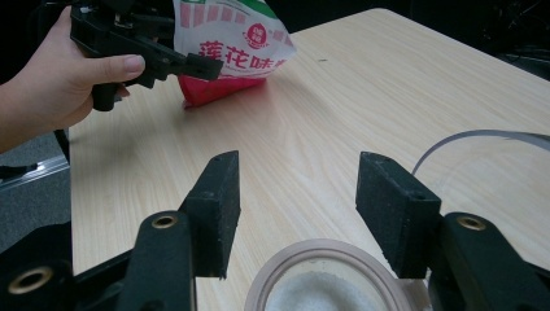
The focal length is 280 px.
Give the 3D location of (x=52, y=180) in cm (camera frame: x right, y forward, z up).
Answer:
(-97.1, 122.4, -10.8)

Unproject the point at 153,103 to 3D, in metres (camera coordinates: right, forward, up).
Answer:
(-0.172, 0.401, 0.076)

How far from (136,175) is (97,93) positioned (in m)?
0.095

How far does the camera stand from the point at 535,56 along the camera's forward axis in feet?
4.805

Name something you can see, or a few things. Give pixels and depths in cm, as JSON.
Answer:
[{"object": "open round jar", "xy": [324, 277], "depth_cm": 15.2}, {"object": "pink-and-white printed plastic bag", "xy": [227, 44], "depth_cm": 29.8}]

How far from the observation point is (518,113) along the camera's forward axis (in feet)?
1.107

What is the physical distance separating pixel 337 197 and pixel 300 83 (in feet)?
0.649

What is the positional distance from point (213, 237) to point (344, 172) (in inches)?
9.48

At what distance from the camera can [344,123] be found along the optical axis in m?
0.347

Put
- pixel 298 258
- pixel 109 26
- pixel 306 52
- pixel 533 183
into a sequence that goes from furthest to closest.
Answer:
pixel 306 52, pixel 533 183, pixel 109 26, pixel 298 258

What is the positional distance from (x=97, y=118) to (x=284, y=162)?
0.274m

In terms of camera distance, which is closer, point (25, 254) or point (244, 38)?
point (244, 38)

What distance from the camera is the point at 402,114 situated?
1.151 feet

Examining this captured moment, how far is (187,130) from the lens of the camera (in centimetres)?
35.9

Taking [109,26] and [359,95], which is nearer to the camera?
[109,26]

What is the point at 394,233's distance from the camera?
7.8 cm

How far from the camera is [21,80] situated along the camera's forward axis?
24.0 cm

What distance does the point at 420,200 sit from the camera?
7.1cm
